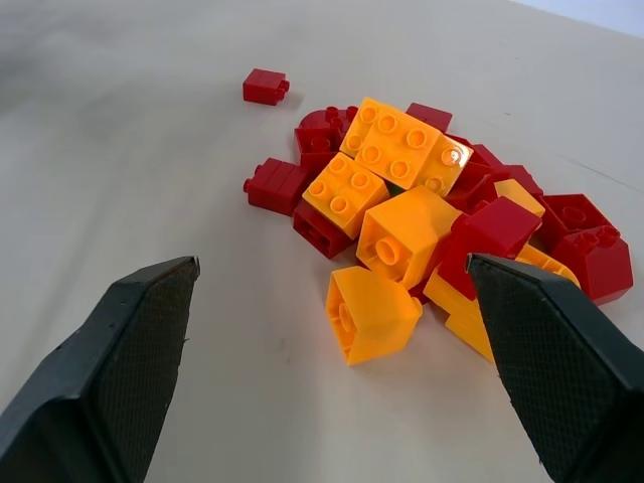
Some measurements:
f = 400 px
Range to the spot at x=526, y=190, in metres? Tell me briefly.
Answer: 0.213 m from the camera.
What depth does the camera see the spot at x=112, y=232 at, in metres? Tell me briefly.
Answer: Its depth is about 0.211 m.
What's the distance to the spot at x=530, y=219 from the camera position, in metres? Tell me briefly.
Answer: Looks like 0.158 m.
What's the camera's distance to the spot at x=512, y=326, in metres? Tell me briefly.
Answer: I'd estimate 0.082 m.
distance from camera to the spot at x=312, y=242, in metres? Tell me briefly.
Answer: Looks like 0.211 m.
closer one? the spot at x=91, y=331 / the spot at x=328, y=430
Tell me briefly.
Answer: It's the spot at x=91, y=331.
